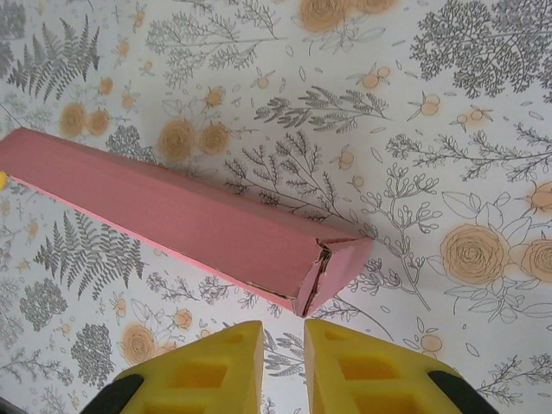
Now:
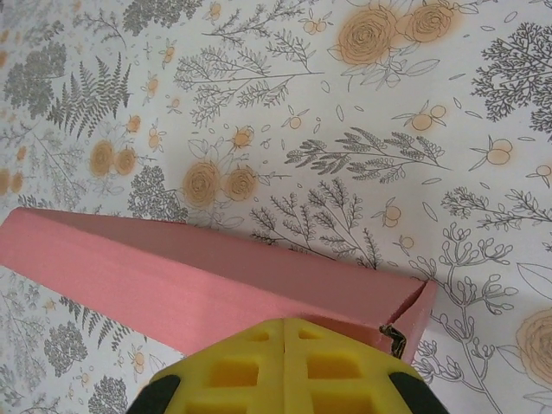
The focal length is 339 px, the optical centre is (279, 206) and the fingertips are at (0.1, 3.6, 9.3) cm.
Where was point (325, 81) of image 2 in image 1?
[289, 46]
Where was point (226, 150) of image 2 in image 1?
[199, 109]
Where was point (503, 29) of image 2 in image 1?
[434, 4]
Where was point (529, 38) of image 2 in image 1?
[453, 12]
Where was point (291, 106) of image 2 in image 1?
[259, 68]
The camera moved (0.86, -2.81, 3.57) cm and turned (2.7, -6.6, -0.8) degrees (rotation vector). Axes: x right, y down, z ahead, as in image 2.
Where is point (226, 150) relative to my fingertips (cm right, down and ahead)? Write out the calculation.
Match in image 1: (199, 109)
Lens distortion: small
With the camera's turn undone = (199, 109) rotated by (-2.7, 6.6, 0.8) degrees = (241, 127)
Shift in y = 127 - 150 = -23 px
Pixels from centre = 127 - 206 = -79 px
Depth = (focal length * move down - pixels from centre * move ahead) / shift = (339 * (-2.81) - (-79) * 3.57) / (-23) = (-952.59 - (-282.03)) / (-23) = -670.56 / (-23) = 29.2 cm
Right of the camera = (x - centre x) * depth / focal length = (226 - 279) * 29.2 / 339 = -4.6 cm
Down from the camera = (y - centre y) * depth / focal length = (150 - 206) * 29.2 / 339 = -4.8 cm
Offset = (right, down, depth) - fingertips = (-4.6, -4.8, 29.2) - (0.1, 3.6, 9.3) = (-4.7, -8.4, 19.9) cm
Would closing now pinch that exact spot? no
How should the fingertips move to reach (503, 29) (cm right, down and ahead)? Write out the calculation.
Match in image 1: (434, 4)
Lens distortion: small
With the camera's turn undone = (434, 4) rotated by (-2.7, 6.6, 0.8) degrees = (482, 16)
Shift in x = 482 - 503 = -21 px
Pixels from centre = 482 - 279 = 203 px
Depth = (focal length * move right - pixels from centre * move ahead) / shift = (339 * 0.86 - 203 * 3.57) / (-21) = (291.54 - 724.71) / (-21) = -433.17 / (-21) = 20.6 cm
Right of the camera ≈ 13.8 cm
Down from the camera ≈ -11.0 cm
Offset = (right, down, depth) - fingertips = (13.8, -11.0, 20.6) - (0.1, 3.6, 9.3) = (13.7, -14.6, 11.3) cm
Would closing now pinch that exact spot? no
